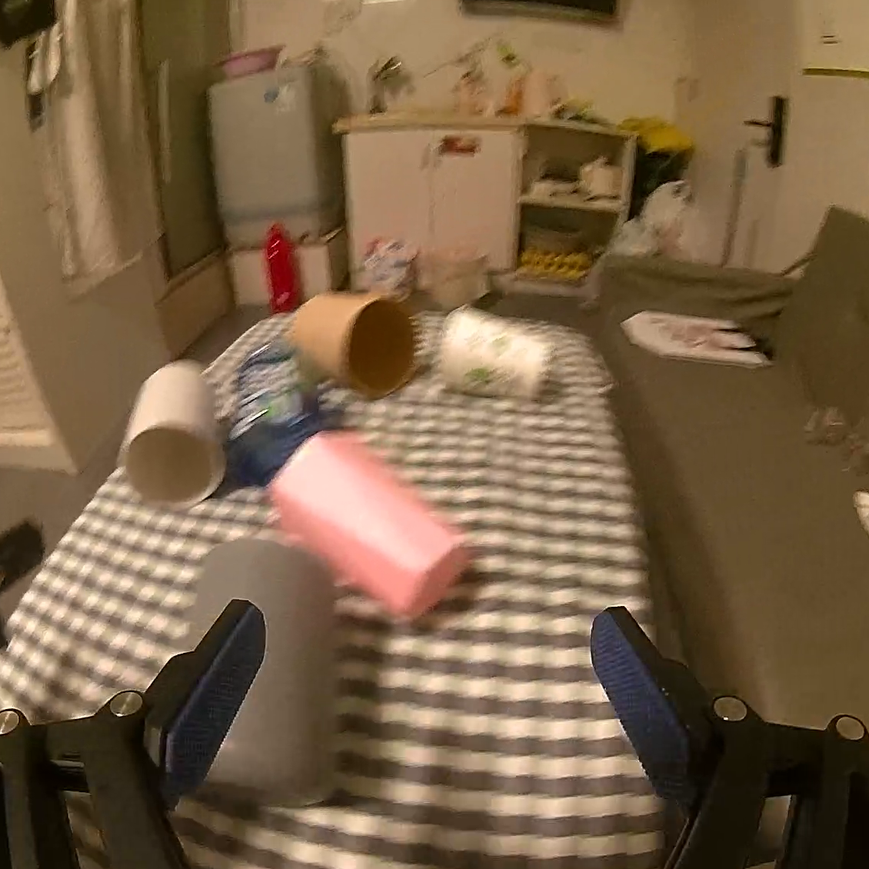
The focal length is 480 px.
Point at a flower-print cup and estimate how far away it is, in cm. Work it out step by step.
Location: (495, 355)
Endpoints: (438, 342), (550, 373)
Size in pixels = √((550 − 438)² + (373 − 342)²) = 116 px
Real size ≈ 9.2 cm
Depth = focal length × real size / size in pixels = 480 × 9.2 / 116 = 38.1 cm
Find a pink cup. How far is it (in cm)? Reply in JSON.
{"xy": [371, 528], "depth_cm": 22.3}
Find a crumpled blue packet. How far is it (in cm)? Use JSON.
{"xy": [268, 417], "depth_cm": 27.0}
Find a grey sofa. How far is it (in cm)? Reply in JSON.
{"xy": [814, 463], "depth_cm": 63.6}
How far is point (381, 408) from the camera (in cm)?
38.9
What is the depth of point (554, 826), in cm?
15.6
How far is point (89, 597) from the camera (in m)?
0.24
